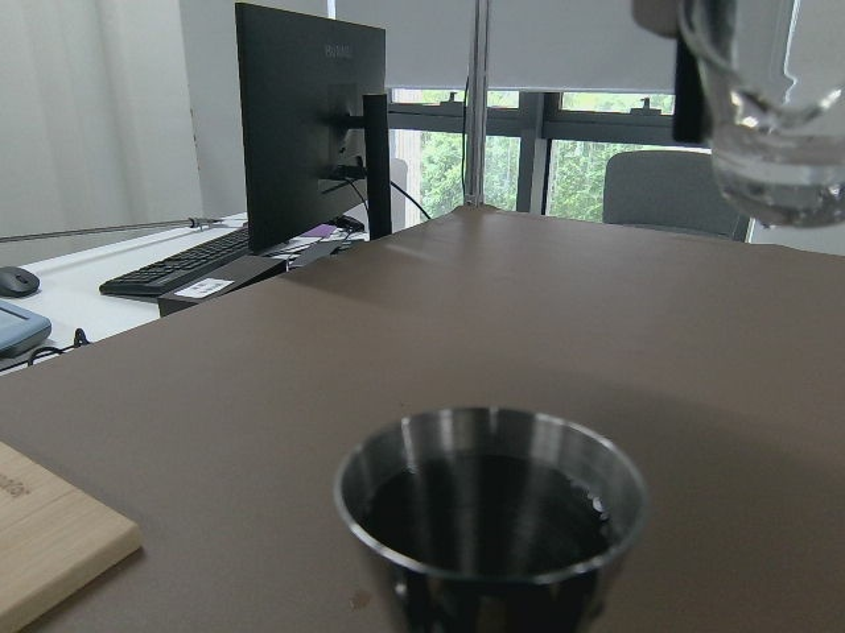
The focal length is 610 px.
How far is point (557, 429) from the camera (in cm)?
10.9
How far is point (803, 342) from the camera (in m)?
0.673
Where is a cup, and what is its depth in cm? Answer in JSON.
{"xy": [497, 520], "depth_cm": 11.2}
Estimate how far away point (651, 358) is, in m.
0.631
